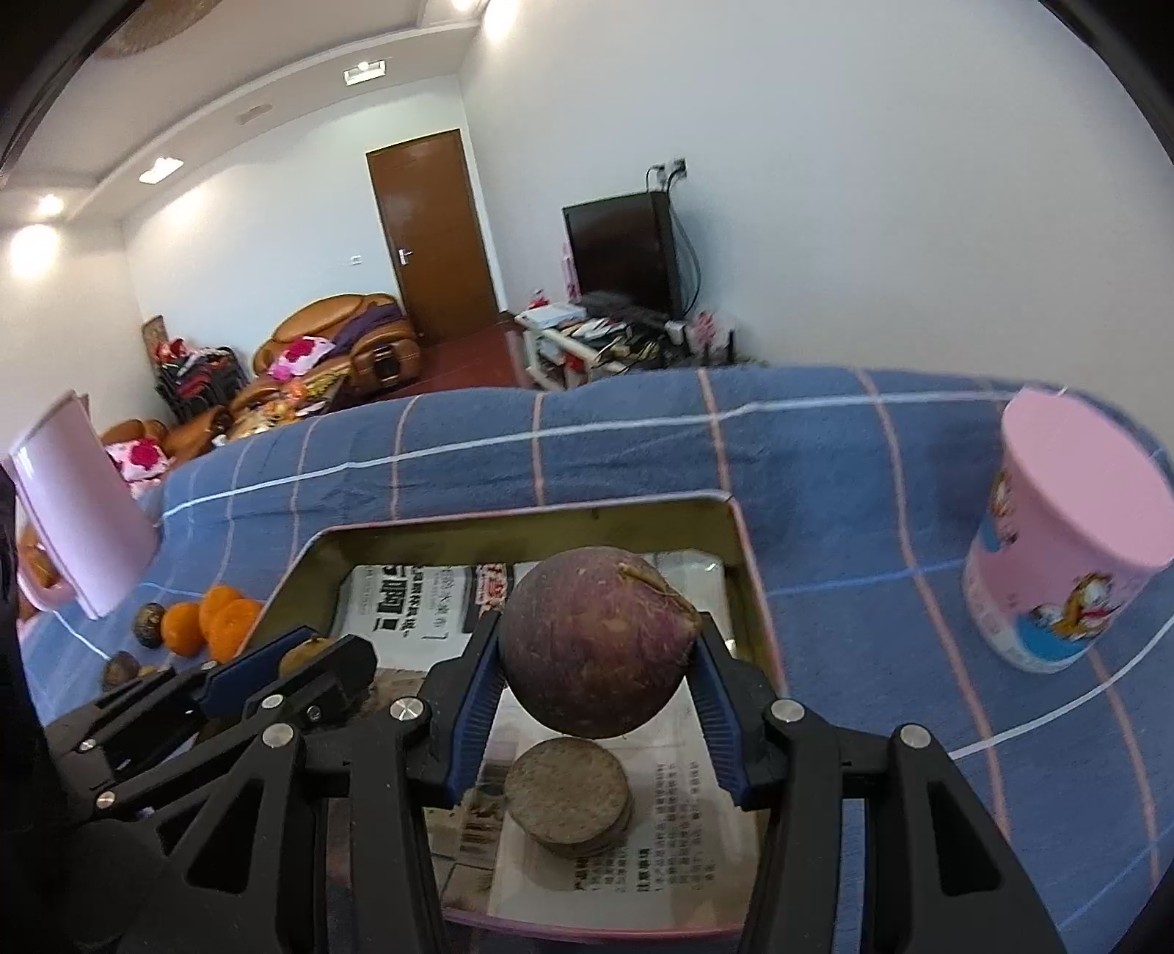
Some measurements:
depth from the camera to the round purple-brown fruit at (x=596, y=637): 9 centimeters
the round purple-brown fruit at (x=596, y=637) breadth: 4 centimeters
